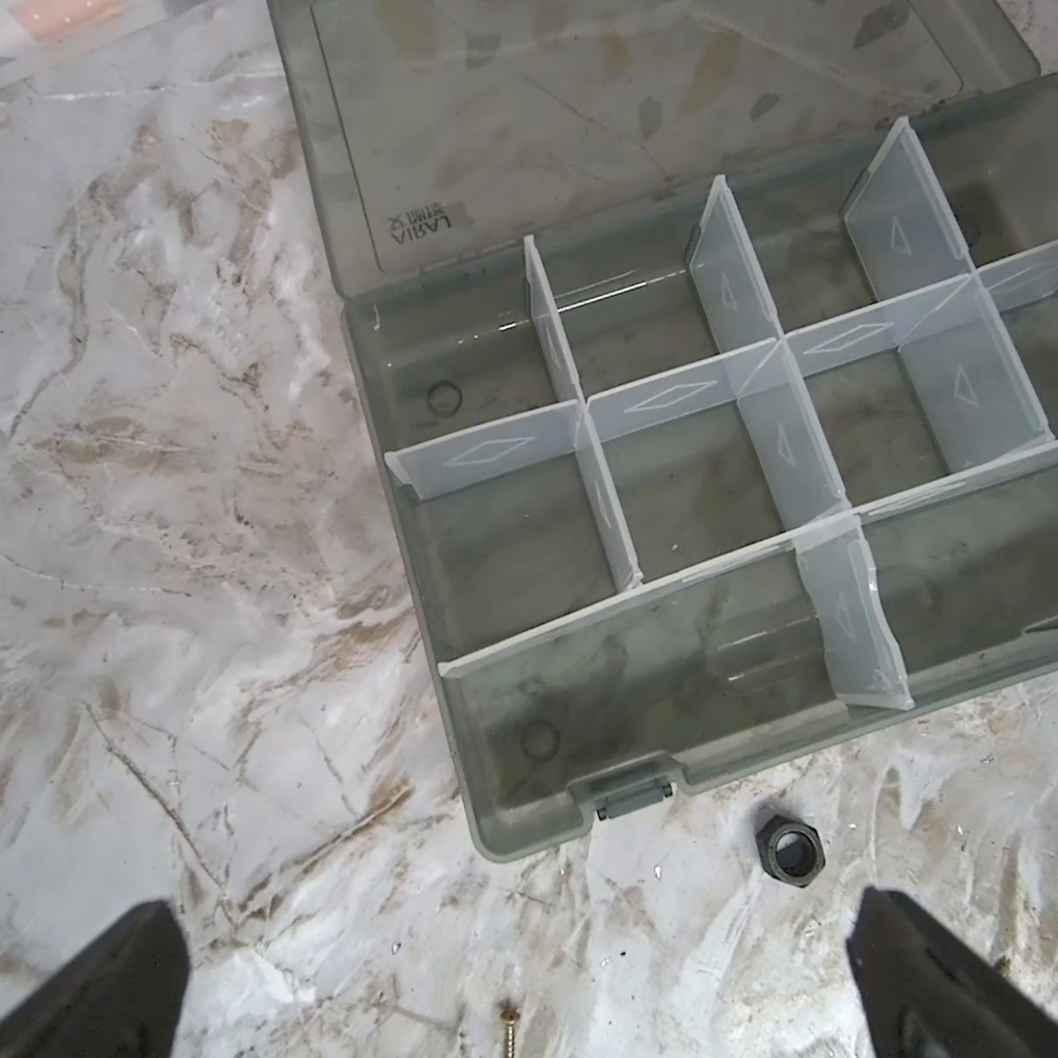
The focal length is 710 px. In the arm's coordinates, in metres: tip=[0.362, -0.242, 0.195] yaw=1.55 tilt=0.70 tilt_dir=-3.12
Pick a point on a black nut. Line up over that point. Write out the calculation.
Black nut: pixel (787, 842)
Where the gripper would land: (536, 804)
Error right in the image: about 0.095 m
Error up in the image: about -0.014 m
Image right, in the arm's axes = (cos(yaw), sin(yaw)) = (cos(1.55), sin(1.55)) = (0.021, 1.000)
Image up, in the arm's axes = (-sin(yaw), cos(yaw)) = (-1.000, 0.021)
Move = error right * image right + error up * image up = 0.095 * (0.021, 1.000) + (-0.014) * (-1.000, 0.021) = (0.016, 0.095) m
Target = tip + move = (0.362, -0.242) + (0.016, 0.095) = (0.378, -0.147) m
Length of the move = sqrt(0.016^2 + 0.095^2) = 0.096 m
Already lined up (within 0.02 m)? 0.096 >= 0.02, so no
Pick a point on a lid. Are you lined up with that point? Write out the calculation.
Lid: pixel (545, 51)
Where the gripper would land: (536, 804)
Error right in the image: about 0.009 m
Error up in the image: about 0.324 m
Image right, in the arm's axes = (cos(yaw), sin(yaw)) = (cos(1.55), sin(1.55)) = (0.021, 1.000)
Image up, in the arm's axes = (-sin(yaw), cos(yaw)) = (-1.000, 0.021)
Move = error right * image right + error up * image up = 0.009 * (0.021, 1.000) + 0.324 * (-1.000, 0.021) = (-0.324, 0.016) m
Target = tip + move = (0.362, -0.242) + (-0.324, 0.016) = (0.038, -0.226) m
Length of the move = sqrt((-0.324)^2 + 0.016^2) = 0.324 m
Lined up (within 0.02 m)? 0.324 >= 0.02, so no
